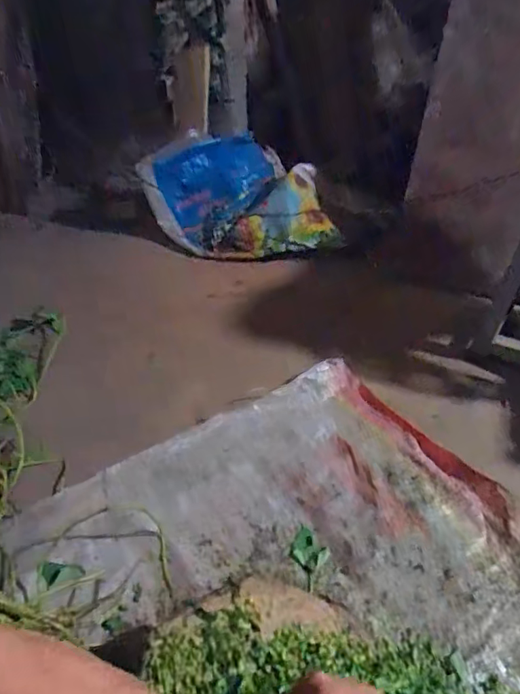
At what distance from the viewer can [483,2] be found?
2.523ft

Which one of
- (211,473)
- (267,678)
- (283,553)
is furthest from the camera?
(211,473)

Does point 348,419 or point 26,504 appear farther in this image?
point 348,419

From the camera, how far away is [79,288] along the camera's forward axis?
134.6cm

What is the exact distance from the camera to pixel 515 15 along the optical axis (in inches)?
32.40

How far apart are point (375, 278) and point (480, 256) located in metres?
0.274

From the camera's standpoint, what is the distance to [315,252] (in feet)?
4.984

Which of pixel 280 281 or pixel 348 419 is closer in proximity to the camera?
pixel 348 419

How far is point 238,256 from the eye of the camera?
1492 mm

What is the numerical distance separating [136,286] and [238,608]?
3.277 feet

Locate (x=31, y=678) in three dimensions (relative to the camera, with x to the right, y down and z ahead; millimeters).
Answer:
(-142, 206, 316)

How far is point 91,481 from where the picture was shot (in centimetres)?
93.3

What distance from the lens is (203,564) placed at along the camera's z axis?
0.820m

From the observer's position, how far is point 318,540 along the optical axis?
2.780ft

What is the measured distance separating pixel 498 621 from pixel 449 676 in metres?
0.122

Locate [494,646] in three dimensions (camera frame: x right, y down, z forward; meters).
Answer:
(0.331, 0.423, 0.716)

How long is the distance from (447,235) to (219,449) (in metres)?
0.787

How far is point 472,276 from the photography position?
1257 mm

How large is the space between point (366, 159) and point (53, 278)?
939 mm

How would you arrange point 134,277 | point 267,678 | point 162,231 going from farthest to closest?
point 162,231 → point 134,277 → point 267,678

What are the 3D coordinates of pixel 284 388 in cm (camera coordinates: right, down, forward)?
(5.2, 8.9, 109.8)

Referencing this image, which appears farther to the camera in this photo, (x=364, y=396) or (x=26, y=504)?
(x=364, y=396)

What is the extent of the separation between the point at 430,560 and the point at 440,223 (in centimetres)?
84.8
